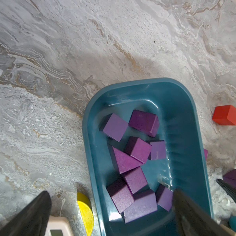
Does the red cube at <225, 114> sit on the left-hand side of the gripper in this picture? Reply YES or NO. NO.
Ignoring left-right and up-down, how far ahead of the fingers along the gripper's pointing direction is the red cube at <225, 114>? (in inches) Around 6.9 in.
